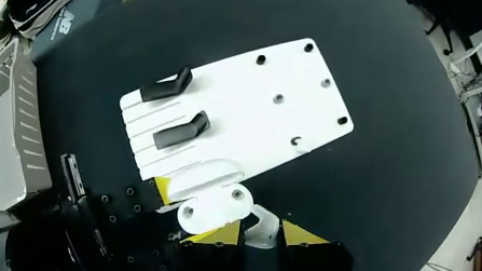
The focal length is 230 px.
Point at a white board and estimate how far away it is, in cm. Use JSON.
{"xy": [256, 124], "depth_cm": 29.1}
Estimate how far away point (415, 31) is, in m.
0.42
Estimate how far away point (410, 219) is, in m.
0.34
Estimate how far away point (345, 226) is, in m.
0.31
